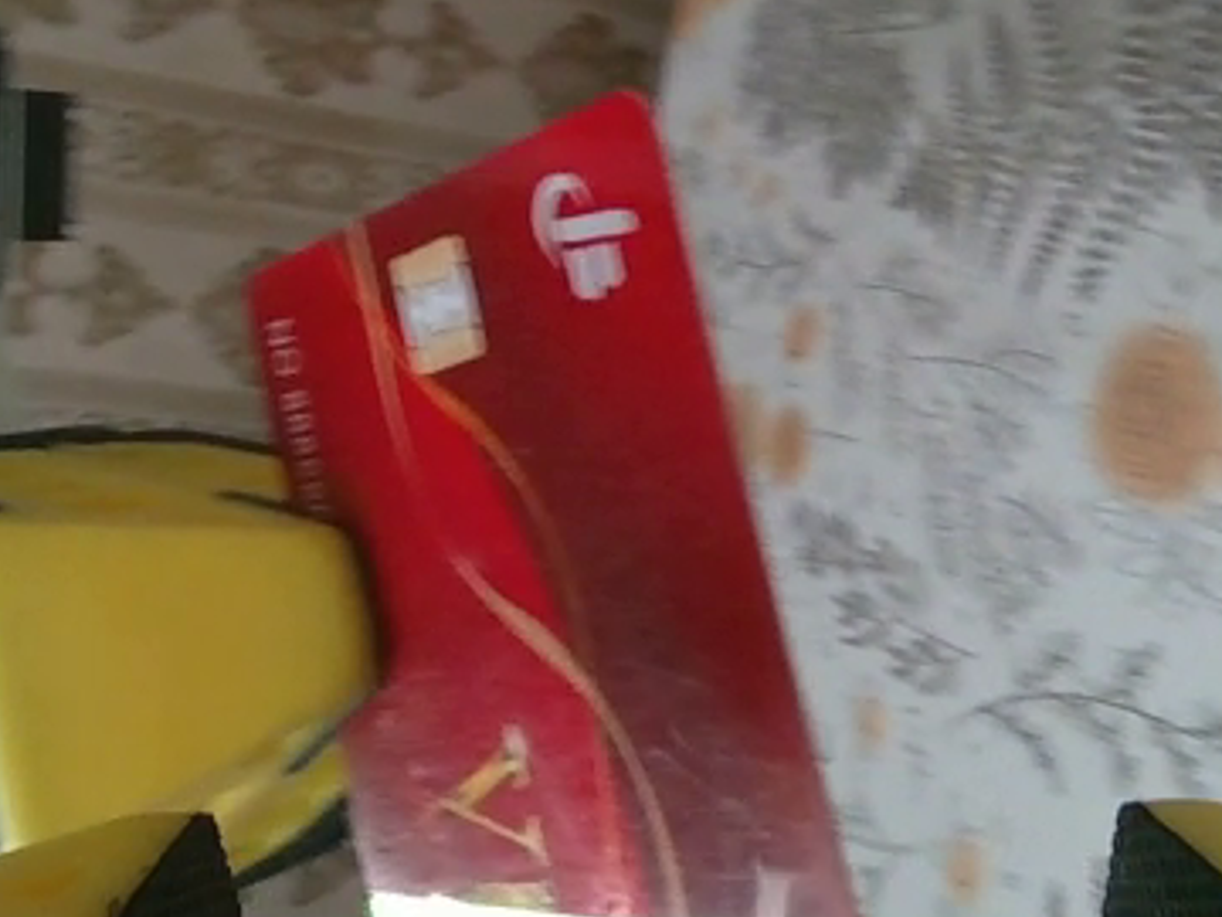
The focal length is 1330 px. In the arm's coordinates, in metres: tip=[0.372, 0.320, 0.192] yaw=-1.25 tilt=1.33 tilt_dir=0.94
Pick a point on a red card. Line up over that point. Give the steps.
Red card: at (616, 915)
Where the gripper would land: (779, 870)
Offset right in the image ~ -0.018 m
Offset up in the image ~ -0.001 m
Image right, in the arm's axes = (cos(yaw), sin(yaw)) = (cos(-1.25), sin(-1.25)) = (0.315, -0.949)
Image up, in the arm's axes = (-sin(yaw), cos(yaw)) = (0.949, 0.315)
Move = offset right * image right + offset up * image up = -0.018 * (0.315, -0.949) + (-0.001) * (0.949, 0.315) = (-0.007, 0.017) m
Goal = tip + move = (0.372, 0.320) + (-0.007, 0.017) = (0.365, 0.337) m
Length of the move = sqrt((-0.007)**2 + 0.017**2) = 0.018 m
Lined up already (within 0.02 m)? 0.018 < 0.02, so yes
